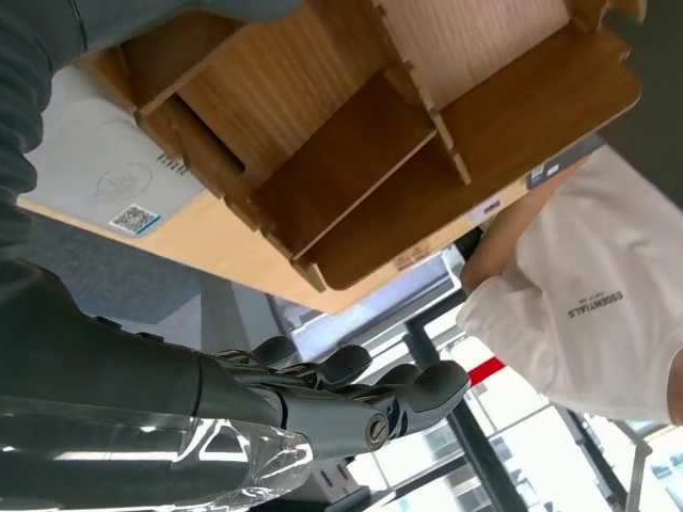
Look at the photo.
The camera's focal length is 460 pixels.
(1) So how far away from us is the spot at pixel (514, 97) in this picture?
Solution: 24.7 centimetres or so.
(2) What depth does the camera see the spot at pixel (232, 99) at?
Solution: Approximately 21.9 centimetres.
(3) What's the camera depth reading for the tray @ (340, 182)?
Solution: The depth is 24.0 centimetres.
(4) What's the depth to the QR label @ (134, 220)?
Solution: I'd estimate 29.2 centimetres.
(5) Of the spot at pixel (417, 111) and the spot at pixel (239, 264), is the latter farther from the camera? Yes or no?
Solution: yes
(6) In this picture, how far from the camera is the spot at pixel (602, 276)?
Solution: Looks like 73.9 centimetres.
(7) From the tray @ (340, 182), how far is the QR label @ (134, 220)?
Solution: Around 14.2 centimetres, point to point.
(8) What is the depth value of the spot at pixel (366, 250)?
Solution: Somewhere near 26.7 centimetres.
